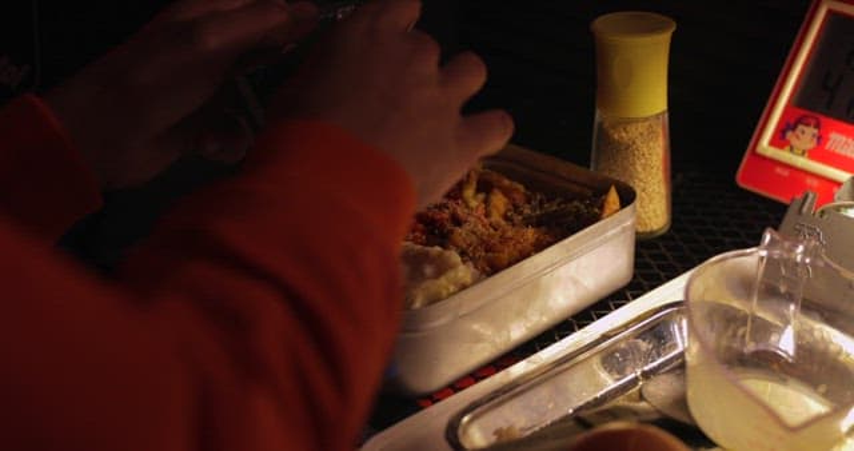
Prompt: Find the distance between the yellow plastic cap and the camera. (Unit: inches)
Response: 29.3

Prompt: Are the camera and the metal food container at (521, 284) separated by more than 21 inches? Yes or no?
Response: Yes.

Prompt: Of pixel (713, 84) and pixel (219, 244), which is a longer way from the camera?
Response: pixel (713, 84)

